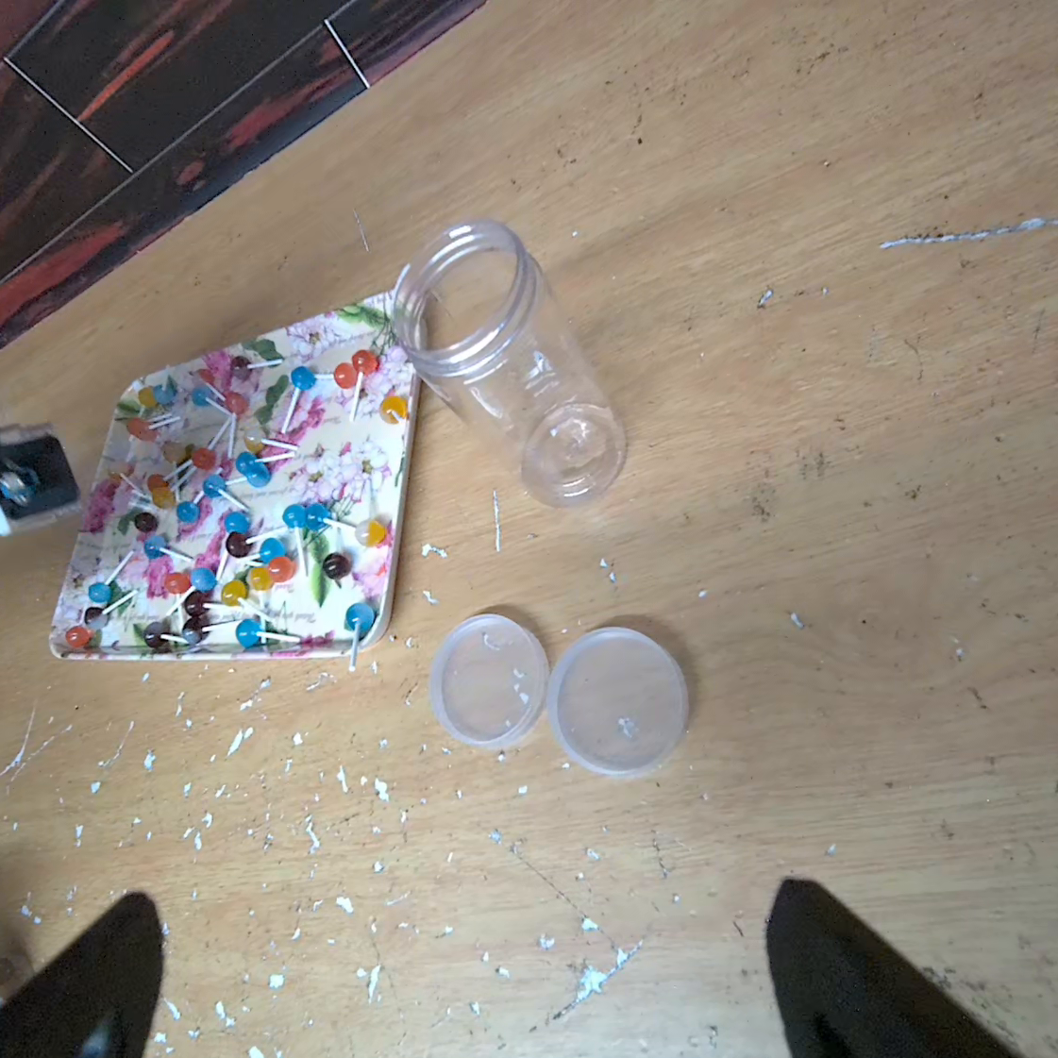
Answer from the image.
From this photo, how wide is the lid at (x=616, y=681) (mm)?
Probably around 56 mm.
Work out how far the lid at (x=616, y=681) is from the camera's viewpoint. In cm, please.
It's 26.2 cm away.
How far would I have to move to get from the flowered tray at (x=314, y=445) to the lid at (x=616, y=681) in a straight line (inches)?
Around 9.2 in, point to point.
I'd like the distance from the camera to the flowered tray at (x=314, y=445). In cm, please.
Depth: 39.6 cm.
